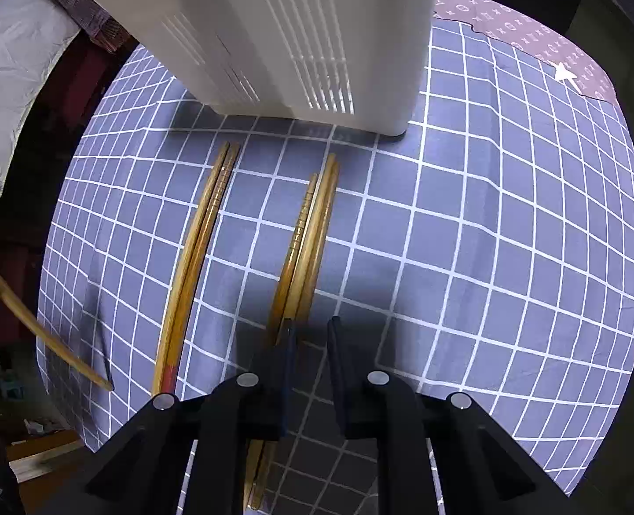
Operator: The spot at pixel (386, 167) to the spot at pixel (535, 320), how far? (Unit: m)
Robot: I'd say 0.123 m.
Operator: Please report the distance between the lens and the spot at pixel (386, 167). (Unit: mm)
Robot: Around 139 mm.
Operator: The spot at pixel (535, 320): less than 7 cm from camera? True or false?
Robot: false
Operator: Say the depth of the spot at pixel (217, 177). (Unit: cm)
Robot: Depth: 15.7 cm.
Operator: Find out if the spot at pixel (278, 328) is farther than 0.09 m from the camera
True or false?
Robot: true
